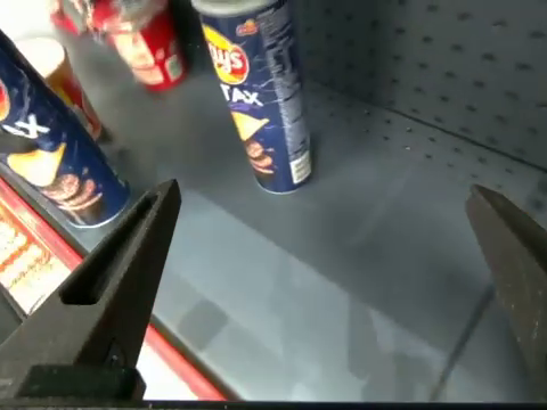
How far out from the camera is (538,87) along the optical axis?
0.27 m

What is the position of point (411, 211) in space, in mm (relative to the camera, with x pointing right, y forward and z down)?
(140, 366, 6)

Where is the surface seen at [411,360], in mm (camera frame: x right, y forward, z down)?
(112, 292, 126)

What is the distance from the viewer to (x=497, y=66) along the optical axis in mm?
278

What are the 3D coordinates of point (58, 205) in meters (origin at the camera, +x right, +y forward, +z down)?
(-0.198, 0.357, 0.001)

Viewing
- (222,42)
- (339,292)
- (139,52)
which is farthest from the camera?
(139,52)

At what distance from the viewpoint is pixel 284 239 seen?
373 mm

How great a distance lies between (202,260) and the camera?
0.37m

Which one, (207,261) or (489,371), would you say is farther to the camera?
(207,261)

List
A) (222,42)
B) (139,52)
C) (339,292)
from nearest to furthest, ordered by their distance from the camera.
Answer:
1. (222,42)
2. (339,292)
3. (139,52)

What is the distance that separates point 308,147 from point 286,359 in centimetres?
19.8

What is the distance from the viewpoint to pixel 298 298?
33.7cm

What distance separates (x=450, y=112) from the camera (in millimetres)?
334

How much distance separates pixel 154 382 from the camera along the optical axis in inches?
12.17

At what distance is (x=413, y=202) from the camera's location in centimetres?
37.1

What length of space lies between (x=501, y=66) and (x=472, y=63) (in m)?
0.02

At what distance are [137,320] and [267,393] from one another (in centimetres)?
24.2

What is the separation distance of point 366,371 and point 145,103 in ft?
1.46

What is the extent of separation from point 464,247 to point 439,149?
10.3cm

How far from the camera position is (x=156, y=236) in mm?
104

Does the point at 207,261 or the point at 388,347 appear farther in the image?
the point at 207,261

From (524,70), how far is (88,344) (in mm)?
322

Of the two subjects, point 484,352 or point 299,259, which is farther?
point 299,259
